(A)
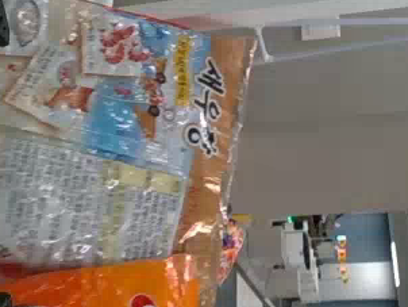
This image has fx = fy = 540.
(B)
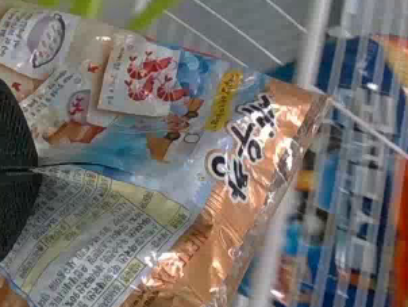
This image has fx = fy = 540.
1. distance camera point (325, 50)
about 0.510m
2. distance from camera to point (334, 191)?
about 0.473m
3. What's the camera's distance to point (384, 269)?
about 0.457m
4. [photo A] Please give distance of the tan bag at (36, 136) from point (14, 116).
about 0.013m
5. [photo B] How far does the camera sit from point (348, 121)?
about 0.483m
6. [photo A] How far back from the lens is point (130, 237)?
about 0.251m
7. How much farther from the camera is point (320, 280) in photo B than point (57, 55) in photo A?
0.203m
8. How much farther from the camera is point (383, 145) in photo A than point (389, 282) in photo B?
1.199m
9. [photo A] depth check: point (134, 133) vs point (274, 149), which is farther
point (274, 149)
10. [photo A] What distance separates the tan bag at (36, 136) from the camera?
about 0.246m
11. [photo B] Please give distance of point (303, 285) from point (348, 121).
about 0.154m
